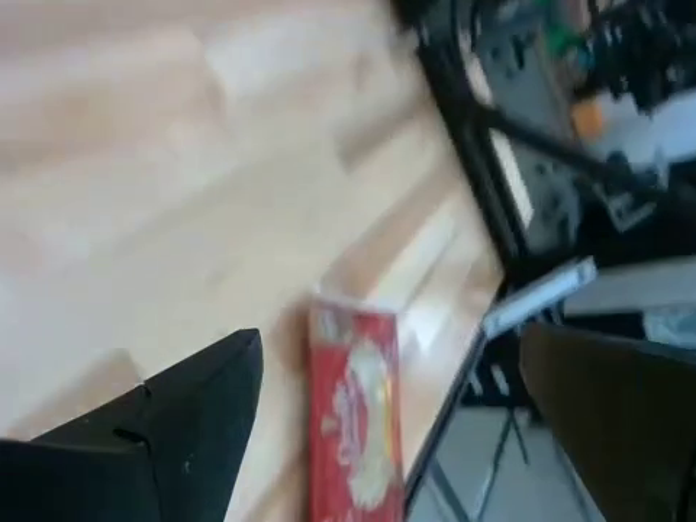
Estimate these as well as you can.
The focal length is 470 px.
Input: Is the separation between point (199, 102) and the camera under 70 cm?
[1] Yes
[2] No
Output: 1
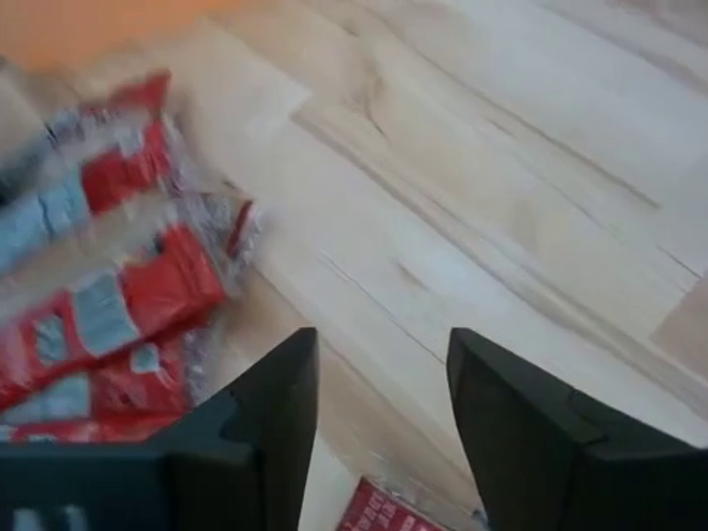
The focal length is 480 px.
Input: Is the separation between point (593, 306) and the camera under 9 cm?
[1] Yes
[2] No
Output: 2
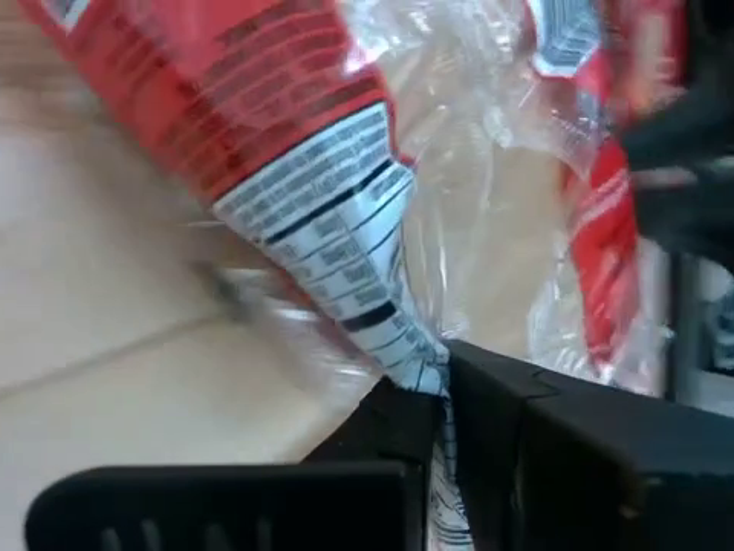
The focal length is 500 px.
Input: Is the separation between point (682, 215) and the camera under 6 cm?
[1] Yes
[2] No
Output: 2
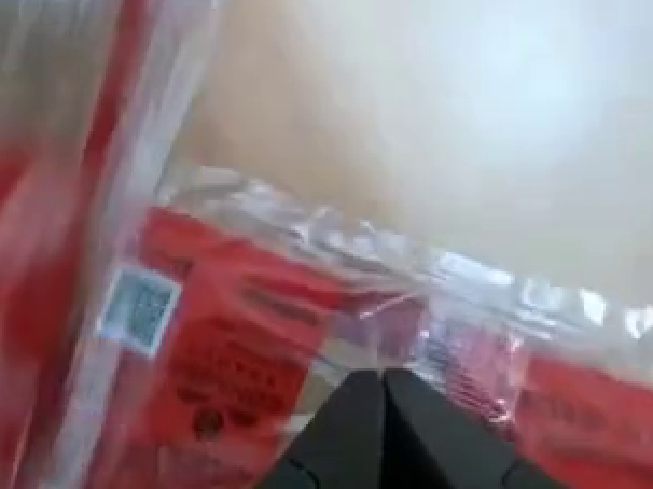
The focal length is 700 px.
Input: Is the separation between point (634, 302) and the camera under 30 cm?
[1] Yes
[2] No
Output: 1
